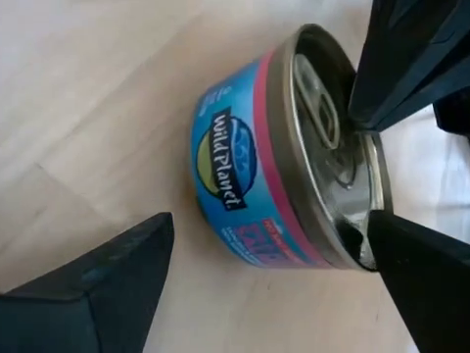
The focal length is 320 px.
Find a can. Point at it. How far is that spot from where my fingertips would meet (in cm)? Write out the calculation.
Where the fingertips would meet: pixel (268, 231), depth: about 10.9 cm
Can: pixel (290, 172), depth: about 9.3 cm
Ahead = object depth - fingertip depth = 9.3 - 10.9 = -1.6 cm
Right of the fingertips: about 0.5 cm
Down from the fingertips: about -2.0 cm
Total distance = sqrt(ahead^2 + right^2 + down^2) = sqrt((-1.6)^2 + 0.5^2 + (-2.0)^2) = 2.6 cm
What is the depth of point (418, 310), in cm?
8.0
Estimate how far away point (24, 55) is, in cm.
9.0
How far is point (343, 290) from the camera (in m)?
0.18
